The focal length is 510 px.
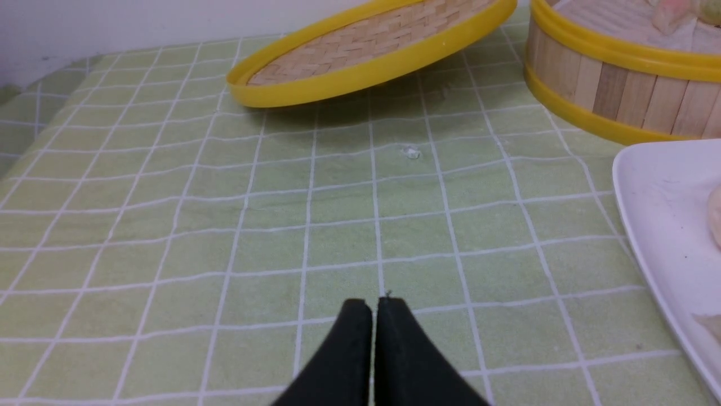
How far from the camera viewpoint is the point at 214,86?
51.8 cm

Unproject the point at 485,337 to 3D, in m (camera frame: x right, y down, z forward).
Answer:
(0.064, 0.067, 0.267)

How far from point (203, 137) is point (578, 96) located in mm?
311

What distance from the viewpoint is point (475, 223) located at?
0.331 metres

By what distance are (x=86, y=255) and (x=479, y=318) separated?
26.3cm

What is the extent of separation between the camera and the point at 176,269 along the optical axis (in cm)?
32.8

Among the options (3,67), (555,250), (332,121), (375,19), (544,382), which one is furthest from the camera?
(3,67)

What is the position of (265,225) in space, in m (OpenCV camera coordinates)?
(-0.067, 0.011, 0.352)

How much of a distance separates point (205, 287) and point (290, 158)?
137 millimetres

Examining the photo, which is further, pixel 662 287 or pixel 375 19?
pixel 375 19

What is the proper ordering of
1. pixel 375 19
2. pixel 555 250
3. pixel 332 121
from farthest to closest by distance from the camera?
pixel 375 19
pixel 332 121
pixel 555 250

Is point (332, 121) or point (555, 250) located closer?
point (555, 250)

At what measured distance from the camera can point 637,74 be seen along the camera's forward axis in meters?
0.341

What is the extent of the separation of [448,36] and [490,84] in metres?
0.129

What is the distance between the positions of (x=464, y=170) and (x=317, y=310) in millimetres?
156

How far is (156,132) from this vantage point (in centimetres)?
46.5

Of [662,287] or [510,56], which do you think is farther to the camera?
[510,56]

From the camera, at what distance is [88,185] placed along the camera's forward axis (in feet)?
1.356

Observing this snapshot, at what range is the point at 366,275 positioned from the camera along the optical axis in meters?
0.308

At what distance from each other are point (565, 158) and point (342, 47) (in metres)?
0.263

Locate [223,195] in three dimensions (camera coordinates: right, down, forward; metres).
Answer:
(-0.104, -0.011, 0.383)

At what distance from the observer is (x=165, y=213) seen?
14.71 inches

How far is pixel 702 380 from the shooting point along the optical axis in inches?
9.31
